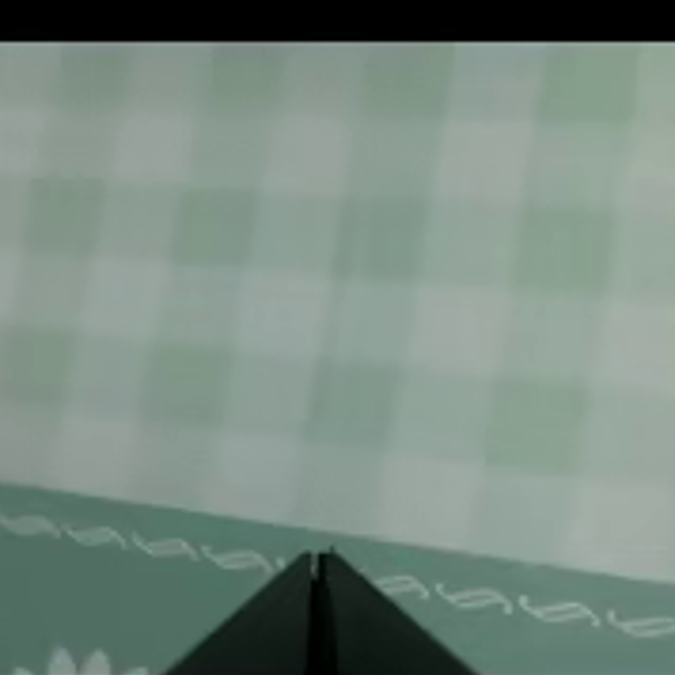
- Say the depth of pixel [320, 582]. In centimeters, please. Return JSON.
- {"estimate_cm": 17.2}
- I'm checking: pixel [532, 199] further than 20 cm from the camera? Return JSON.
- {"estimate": true}
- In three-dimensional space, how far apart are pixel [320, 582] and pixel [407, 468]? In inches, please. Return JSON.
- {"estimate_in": 8.0}
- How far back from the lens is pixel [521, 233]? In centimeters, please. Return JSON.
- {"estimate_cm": 37.9}
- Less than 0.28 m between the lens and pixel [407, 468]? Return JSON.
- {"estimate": false}
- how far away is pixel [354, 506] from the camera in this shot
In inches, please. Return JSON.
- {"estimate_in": 14.8}
